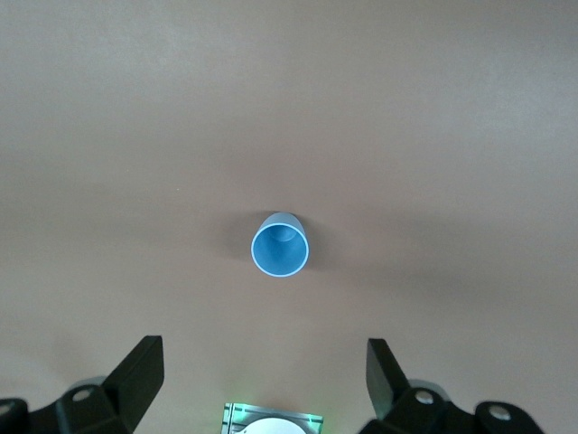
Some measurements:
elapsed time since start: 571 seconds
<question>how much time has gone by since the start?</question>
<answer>571 seconds have gone by since the start.</answer>
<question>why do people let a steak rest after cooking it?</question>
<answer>resting helps the meat hold onto its juices when you cut it.</answer>
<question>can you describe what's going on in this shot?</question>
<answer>a blue cup sits on a plain beige-grey surface with soft shadows around it. two black gripper fingers reach in from the bottom corners, and between them at the bottom edge is part of something with a white rounded shape and a greenish shiny border.</answer>
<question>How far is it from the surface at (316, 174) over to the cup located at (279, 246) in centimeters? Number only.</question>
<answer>12.9</answer>
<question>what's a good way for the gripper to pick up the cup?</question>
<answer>close the fingers gently around its outer sides so it doesn't get squeezed or tipped over.</answer>
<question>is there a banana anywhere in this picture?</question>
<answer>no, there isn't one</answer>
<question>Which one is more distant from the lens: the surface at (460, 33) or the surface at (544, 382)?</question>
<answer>surface at (544, 382)</answer>
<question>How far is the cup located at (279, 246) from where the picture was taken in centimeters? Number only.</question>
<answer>56.3</answer>
